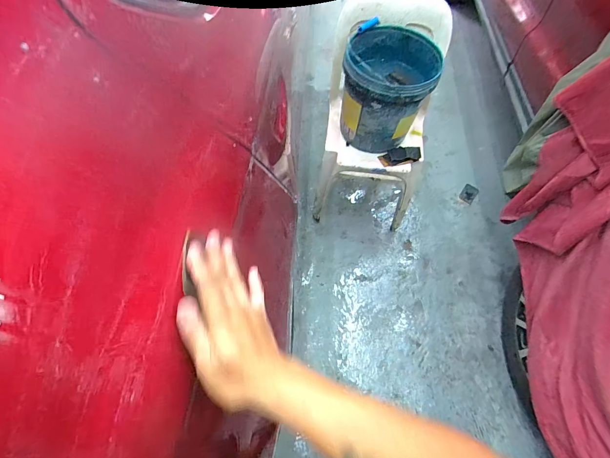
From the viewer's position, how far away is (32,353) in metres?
0.243

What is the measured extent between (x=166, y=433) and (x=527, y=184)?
1.318 meters

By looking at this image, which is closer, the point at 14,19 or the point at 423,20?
the point at 14,19

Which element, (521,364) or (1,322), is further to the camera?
(521,364)

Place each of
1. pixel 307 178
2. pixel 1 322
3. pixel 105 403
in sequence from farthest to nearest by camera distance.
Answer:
pixel 307 178 > pixel 105 403 > pixel 1 322

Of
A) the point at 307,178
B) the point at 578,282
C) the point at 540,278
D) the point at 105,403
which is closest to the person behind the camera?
the point at 105,403

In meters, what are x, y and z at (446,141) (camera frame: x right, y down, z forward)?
(0.858, -0.529, 2.005)

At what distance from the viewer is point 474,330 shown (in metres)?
1.360

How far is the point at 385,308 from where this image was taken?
1.392 meters

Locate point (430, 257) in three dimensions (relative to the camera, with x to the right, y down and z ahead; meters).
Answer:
(0.581, 0.130, 1.533)

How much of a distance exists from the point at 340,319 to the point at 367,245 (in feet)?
1.245

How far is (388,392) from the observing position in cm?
124.0

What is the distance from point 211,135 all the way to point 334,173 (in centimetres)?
89.2

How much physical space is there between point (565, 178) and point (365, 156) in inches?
25.47

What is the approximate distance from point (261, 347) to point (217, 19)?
0.458m

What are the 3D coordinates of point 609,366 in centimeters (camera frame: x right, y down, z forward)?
(77.7, 35.2, 84.3)

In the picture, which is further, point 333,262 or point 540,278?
point 333,262

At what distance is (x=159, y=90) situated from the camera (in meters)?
0.380

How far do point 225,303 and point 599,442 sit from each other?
1101 mm

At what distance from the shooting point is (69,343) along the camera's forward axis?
0.862 feet

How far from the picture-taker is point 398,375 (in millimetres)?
1276

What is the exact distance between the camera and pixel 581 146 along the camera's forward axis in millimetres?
988

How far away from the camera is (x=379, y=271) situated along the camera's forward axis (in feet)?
4.856
